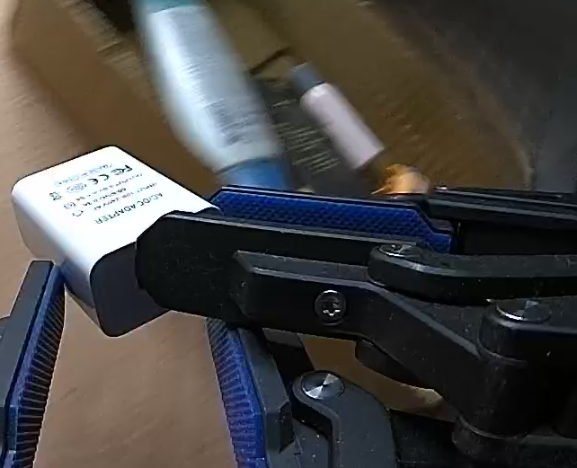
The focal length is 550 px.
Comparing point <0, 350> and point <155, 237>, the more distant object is point <155, 237>.
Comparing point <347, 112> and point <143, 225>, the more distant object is point <347, 112>.
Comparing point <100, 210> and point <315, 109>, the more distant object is point <315, 109>.
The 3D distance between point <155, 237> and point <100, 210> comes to 2.4 cm.
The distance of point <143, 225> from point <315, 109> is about 21.7 cm.
